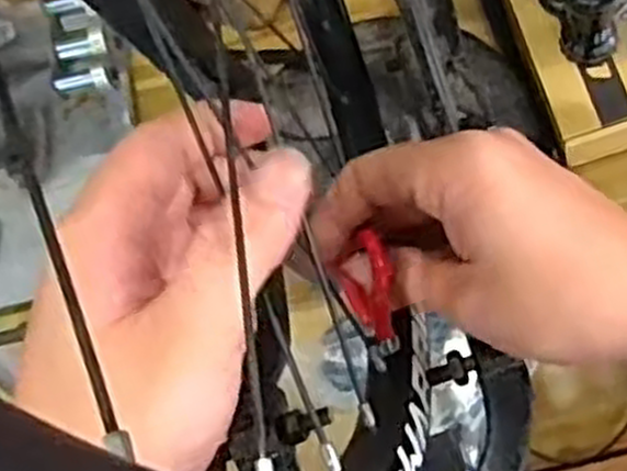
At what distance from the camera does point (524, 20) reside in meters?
0.688

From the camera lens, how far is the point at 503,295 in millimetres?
279

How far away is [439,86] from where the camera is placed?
434mm

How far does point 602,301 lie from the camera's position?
264 millimetres

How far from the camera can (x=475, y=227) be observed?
0.281 m

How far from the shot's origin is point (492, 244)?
0.278 m

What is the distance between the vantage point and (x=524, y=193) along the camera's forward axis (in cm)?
27.5

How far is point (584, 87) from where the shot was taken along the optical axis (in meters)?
0.658

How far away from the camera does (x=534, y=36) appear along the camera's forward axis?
681 millimetres
